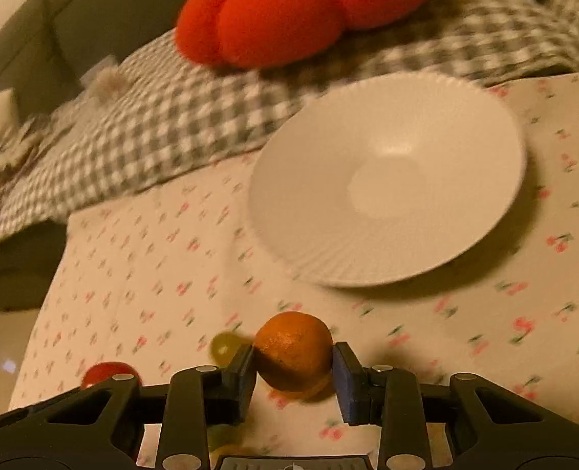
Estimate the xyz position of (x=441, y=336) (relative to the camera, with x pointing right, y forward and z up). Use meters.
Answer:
(0.089, 0.207, -0.059)

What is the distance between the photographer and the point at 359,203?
295 millimetres

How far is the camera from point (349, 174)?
0.315 metres

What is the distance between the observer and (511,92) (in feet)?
0.900

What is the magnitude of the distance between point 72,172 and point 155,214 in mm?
208

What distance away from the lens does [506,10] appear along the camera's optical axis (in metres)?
0.310

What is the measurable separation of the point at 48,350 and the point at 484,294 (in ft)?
1.490

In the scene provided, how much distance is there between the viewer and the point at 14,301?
103.5cm

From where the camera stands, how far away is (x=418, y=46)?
1.076 ft

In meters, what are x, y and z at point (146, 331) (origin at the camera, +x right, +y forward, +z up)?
(-0.130, 0.322, -0.086)

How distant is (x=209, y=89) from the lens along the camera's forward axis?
0.421 m

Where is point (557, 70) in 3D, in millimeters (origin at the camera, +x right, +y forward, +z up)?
(238, 258, 153)

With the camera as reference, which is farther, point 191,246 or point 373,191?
point 191,246

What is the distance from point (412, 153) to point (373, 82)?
0.080 m

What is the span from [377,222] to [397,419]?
215mm

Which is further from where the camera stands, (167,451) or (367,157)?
(367,157)

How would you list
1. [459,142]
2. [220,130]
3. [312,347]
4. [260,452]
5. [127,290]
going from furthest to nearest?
[220,130] → [127,290] → [459,142] → [260,452] → [312,347]

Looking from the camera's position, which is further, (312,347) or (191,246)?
(191,246)

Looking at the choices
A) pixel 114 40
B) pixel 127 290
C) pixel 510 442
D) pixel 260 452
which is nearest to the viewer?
pixel 510 442

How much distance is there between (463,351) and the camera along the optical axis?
19.5 cm

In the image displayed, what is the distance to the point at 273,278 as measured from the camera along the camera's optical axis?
0.291m

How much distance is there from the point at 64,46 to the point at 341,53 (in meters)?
0.978

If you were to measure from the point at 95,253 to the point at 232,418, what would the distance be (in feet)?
1.380
